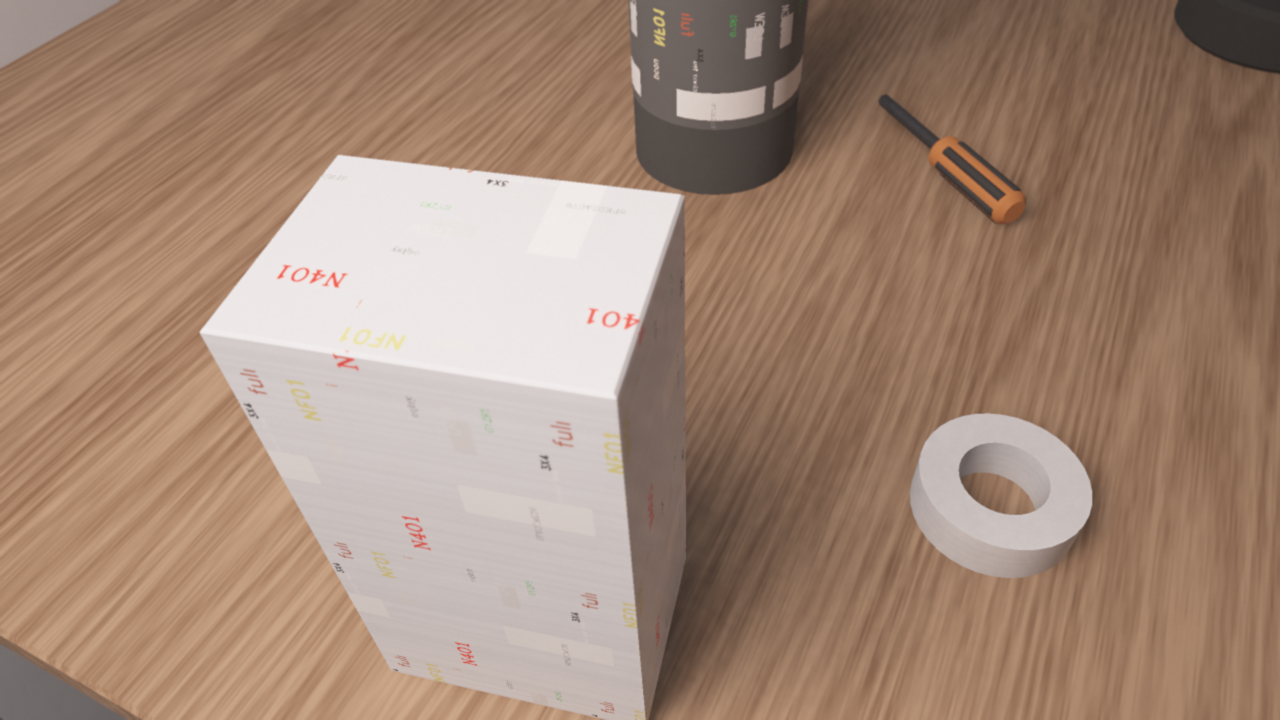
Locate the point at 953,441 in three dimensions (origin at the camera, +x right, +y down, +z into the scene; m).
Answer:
(0.118, 0.031, 0.342)

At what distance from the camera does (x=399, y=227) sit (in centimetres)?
20.7

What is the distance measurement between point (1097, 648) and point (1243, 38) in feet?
1.365

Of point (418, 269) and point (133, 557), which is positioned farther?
point (133, 557)

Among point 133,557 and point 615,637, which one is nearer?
point 615,637

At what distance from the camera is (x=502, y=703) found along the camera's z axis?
0.301 metres

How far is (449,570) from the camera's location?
24.2cm

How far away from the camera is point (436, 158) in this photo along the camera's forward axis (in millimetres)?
513

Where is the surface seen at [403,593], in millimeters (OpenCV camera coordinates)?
(-68, 67, 260)

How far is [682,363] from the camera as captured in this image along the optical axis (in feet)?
0.820

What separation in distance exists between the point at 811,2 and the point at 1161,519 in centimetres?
42.2

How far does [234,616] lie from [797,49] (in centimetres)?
35.0

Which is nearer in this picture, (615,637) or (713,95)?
(615,637)

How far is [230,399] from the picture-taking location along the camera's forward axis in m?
0.396

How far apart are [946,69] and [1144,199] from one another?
150 mm

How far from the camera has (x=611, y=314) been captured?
186mm

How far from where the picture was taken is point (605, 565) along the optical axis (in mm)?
220
